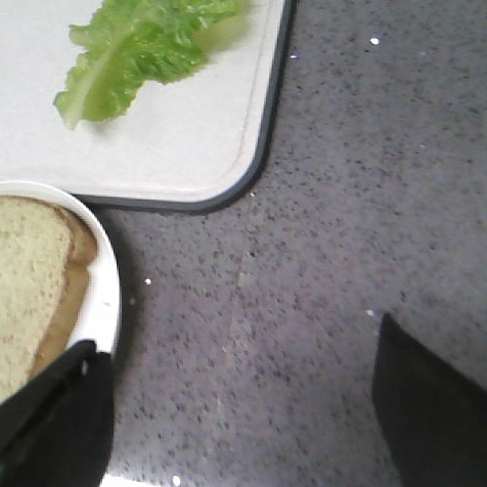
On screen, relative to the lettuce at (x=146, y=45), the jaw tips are lower.
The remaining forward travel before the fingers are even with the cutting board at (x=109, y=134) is 255 mm.
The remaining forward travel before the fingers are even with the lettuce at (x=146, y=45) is 280 mm.
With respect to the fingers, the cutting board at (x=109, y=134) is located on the left.
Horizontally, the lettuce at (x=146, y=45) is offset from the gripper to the left.
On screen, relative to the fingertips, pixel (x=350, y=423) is lower.
